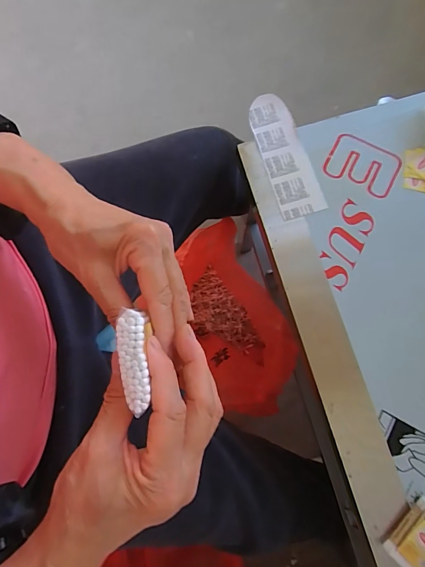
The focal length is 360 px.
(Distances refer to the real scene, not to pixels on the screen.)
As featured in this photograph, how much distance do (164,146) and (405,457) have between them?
0.486m

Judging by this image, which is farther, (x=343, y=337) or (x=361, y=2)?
(x=361, y=2)

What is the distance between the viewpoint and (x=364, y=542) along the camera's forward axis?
0.620 meters

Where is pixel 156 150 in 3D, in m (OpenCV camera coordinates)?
(-0.076, -0.182, 0.478)

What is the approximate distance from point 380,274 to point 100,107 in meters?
0.909

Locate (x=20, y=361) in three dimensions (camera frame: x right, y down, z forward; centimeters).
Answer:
(-15.5, 6.2, 28.7)

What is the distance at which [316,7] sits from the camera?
3.526ft

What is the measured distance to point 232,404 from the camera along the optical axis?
71.9 cm

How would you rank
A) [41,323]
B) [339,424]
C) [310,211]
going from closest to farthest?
[41,323] → [339,424] → [310,211]

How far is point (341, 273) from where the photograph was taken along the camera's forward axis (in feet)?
1.529

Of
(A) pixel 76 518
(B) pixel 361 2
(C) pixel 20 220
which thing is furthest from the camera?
(B) pixel 361 2

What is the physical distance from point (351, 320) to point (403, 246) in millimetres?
119

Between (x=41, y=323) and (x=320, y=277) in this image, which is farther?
(x=320, y=277)

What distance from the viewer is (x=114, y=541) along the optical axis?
0.664 ft

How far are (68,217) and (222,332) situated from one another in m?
0.673

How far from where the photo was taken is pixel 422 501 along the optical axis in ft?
1.370

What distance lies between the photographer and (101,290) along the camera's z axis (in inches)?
9.24

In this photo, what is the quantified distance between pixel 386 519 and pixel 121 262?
423 mm

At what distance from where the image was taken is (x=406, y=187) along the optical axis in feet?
1.585

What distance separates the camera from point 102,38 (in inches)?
40.93

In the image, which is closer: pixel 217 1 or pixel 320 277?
pixel 320 277

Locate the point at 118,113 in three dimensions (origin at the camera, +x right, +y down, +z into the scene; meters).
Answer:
(-0.274, -0.491, 1.008)

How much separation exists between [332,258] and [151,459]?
0.354 meters
